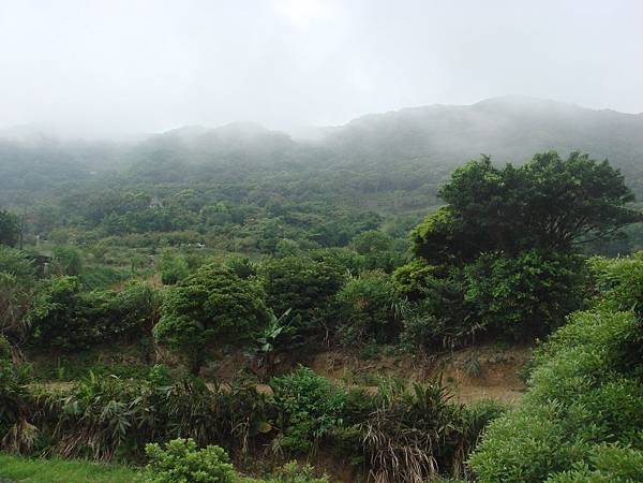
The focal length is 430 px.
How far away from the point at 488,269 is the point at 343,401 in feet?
18.5

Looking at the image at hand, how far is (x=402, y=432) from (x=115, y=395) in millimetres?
5130

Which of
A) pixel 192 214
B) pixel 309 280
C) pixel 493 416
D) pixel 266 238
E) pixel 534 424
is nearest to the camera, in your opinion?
pixel 534 424

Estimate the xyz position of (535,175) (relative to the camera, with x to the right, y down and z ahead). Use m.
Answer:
(5.59, -1.72, 11.26)

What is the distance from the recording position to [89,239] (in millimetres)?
42031

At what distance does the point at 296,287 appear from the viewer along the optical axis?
12047 mm

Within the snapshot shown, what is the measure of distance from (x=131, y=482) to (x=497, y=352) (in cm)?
845

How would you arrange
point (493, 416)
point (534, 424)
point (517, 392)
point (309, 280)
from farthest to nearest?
1. point (309, 280)
2. point (517, 392)
3. point (493, 416)
4. point (534, 424)

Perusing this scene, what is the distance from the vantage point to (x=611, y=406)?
10.9 feet

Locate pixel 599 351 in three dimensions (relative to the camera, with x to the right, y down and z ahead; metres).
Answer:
(2.40, 0.95, 3.71)

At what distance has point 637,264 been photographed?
336 cm

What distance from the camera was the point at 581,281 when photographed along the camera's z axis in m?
10.5

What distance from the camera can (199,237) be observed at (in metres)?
41.1

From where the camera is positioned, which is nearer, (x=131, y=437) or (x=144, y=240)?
(x=131, y=437)

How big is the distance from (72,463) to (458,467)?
6.09 metres

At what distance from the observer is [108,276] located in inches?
810

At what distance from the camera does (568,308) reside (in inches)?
405

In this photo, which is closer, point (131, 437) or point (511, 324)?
point (131, 437)

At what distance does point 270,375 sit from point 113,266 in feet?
67.6

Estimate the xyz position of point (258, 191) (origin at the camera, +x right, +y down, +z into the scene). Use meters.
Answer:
(-10.58, -8.41, 72.62)

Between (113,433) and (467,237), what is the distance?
9714 mm

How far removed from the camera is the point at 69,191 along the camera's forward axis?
73812 mm

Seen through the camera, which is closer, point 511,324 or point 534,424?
point 534,424
